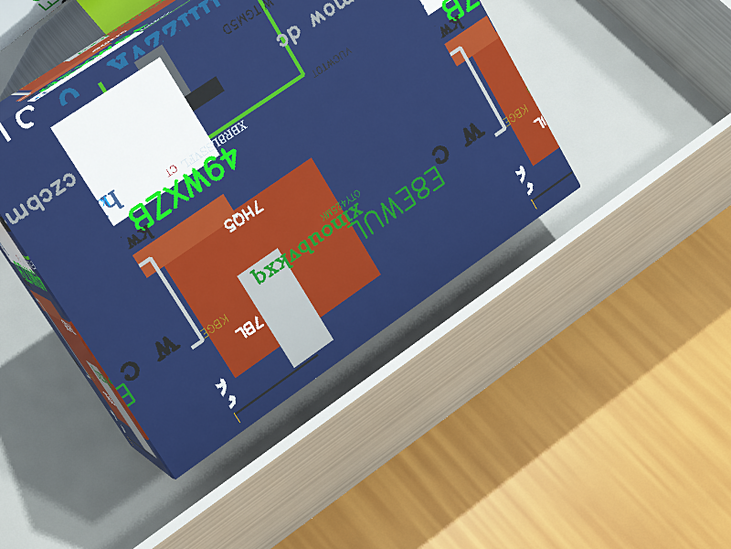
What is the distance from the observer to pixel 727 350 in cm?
75.2

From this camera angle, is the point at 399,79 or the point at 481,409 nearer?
the point at 399,79

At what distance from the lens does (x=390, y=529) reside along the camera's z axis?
28.42 inches

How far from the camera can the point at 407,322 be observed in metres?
0.77

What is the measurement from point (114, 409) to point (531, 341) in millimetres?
181

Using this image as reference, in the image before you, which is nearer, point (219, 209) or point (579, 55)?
point (219, 209)

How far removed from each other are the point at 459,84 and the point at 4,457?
9.96 inches

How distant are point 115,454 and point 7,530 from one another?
5.5cm

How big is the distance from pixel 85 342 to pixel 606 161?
0.27 metres

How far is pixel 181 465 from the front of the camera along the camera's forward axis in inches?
26.82

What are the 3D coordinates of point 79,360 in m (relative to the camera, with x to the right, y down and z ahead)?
(-0.118, 0.035, 0.713)

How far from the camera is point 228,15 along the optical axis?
0.67m

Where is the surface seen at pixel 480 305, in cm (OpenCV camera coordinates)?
(4.6, 1.2, 68.6)

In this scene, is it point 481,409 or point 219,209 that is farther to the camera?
point 481,409

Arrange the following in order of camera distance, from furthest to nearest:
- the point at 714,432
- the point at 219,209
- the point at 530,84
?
the point at 530,84 → the point at 714,432 → the point at 219,209

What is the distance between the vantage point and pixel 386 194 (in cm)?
70.2

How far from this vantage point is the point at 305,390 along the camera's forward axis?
2.470 ft

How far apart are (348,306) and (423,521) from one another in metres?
0.10

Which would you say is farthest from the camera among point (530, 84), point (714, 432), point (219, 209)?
point (530, 84)

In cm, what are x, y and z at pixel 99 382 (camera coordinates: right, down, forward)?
(-10.8, 4.4, 70.0)

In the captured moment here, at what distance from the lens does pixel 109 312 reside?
0.67m

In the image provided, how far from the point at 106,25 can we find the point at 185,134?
0.400 ft

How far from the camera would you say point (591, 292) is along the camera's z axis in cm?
75.2
